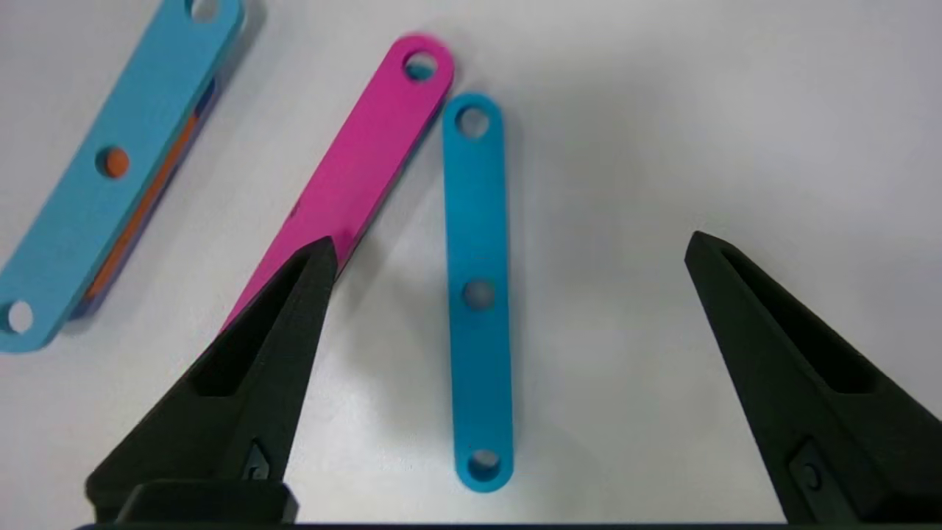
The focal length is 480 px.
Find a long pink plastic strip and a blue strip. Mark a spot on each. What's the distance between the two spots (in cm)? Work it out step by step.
Long pink plastic strip: at (391, 116), depth ≈ 13.5 cm
Blue strip: at (475, 190), depth ≈ 14.1 cm
Difference in the image plane ≈ 3.1 cm
Depth difference = 14.1 - 13.5 = 0.6 cm
Total distance = sqrt(difference in the image plane^2 + depth difference^2) = sqrt(3.1^2 + 0.6^2) = 3.2 cm
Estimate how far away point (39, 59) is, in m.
0.143
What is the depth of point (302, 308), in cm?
10.3
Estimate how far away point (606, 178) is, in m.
0.149
